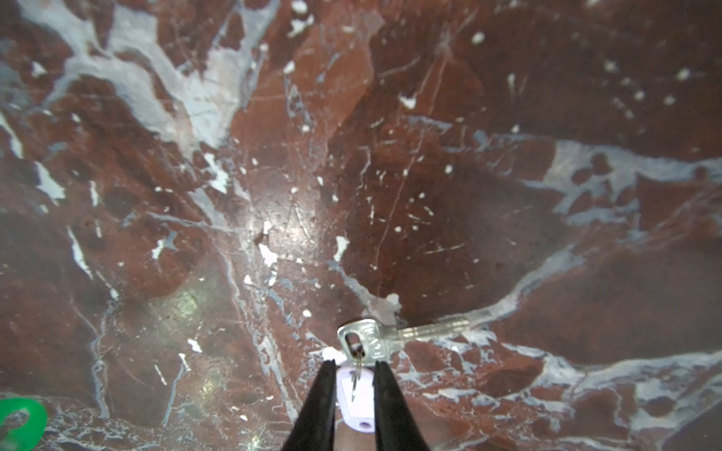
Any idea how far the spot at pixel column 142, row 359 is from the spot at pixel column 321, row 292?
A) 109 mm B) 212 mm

A) 109 mm

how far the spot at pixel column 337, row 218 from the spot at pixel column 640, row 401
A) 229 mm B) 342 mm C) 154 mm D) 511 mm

C) 154 mm

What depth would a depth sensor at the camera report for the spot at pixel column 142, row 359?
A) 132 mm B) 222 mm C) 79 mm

A) 132 mm

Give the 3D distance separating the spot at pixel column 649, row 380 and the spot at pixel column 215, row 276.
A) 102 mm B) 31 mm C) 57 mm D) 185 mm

D) 185 mm

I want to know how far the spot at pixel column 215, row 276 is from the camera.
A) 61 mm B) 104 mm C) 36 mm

B) 104 mm

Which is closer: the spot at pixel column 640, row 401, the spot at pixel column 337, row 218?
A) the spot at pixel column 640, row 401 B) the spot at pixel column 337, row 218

B) the spot at pixel column 337, row 218

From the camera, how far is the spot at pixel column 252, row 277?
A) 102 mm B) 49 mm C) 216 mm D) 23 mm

A) 102 mm

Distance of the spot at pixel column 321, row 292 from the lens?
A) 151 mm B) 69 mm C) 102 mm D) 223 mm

C) 102 mm

